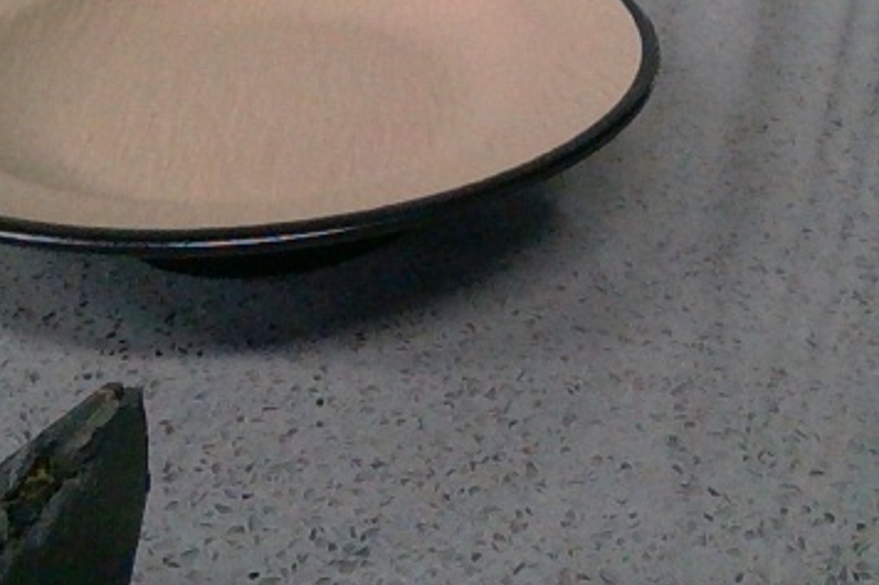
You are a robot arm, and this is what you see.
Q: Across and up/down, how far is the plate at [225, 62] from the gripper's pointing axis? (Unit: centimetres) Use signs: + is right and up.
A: (-8, -5)
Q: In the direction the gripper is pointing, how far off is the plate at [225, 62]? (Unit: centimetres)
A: 22
